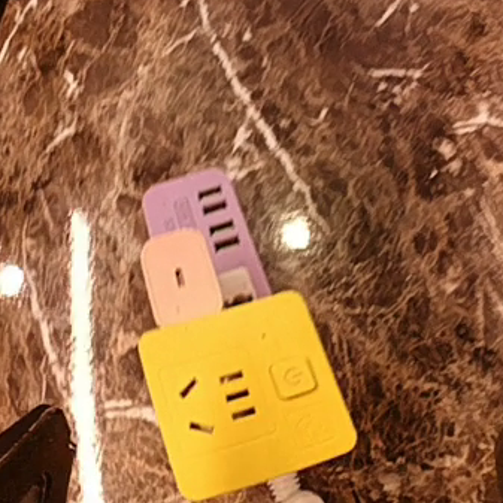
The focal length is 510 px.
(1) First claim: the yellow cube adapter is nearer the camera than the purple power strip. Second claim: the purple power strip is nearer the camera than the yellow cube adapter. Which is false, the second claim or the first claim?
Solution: the second claim
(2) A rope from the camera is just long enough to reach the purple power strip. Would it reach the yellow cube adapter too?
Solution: yes
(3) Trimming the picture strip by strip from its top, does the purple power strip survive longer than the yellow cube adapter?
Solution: no
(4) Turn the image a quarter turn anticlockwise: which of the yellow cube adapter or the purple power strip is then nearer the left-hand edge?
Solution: the purple power strip
